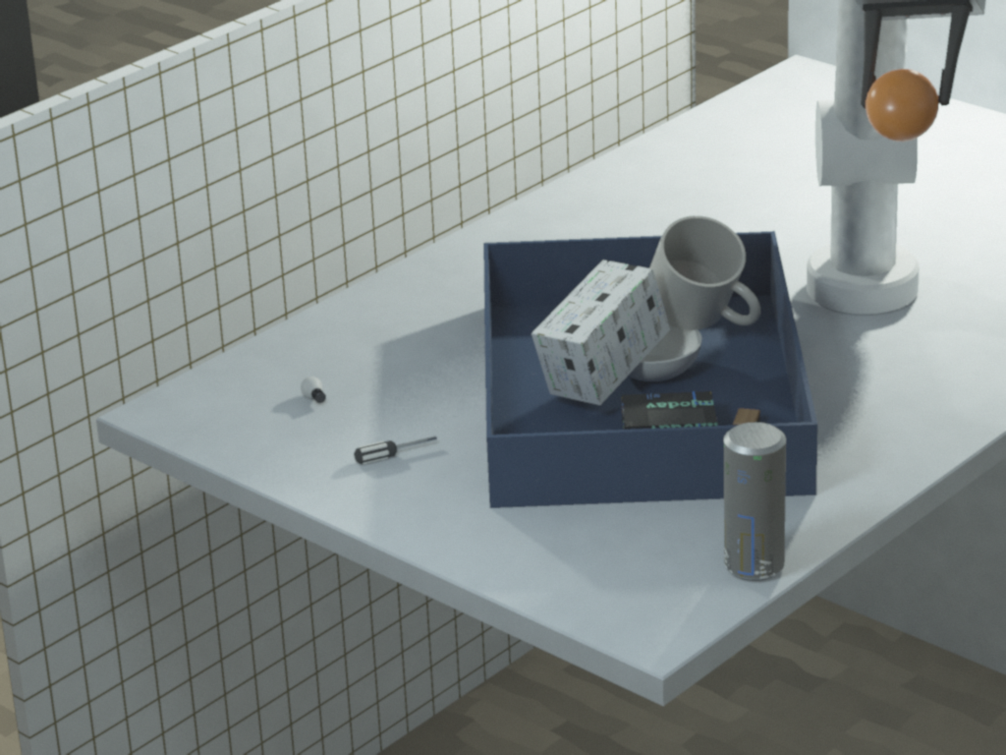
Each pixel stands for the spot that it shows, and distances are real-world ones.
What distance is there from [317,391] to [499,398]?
7.00 inches

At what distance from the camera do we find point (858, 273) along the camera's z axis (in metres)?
2.927

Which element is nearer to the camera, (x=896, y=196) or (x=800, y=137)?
(x=896, y=196)

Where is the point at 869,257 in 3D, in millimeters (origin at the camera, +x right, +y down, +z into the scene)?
(374, -123, 2916)

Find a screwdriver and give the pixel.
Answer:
(383,449)

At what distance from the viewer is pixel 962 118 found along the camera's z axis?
334.7 cm

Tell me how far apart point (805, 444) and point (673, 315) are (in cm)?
27.3

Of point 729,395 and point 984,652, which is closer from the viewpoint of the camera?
point 729,395

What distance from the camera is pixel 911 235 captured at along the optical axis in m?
3.083

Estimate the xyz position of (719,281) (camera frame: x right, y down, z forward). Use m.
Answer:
(0.217, -0.096, 2.865)

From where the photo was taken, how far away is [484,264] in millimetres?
2894

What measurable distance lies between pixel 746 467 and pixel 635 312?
1.136 ft

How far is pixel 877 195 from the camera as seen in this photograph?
9.463 feet

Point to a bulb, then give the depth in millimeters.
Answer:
[312, 389], 2803 millimeters

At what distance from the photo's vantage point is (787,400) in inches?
109.14

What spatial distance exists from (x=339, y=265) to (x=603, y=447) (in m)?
0.758

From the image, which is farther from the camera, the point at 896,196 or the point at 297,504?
the point at 896,196

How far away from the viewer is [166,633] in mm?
3238

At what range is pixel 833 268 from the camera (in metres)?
2.944
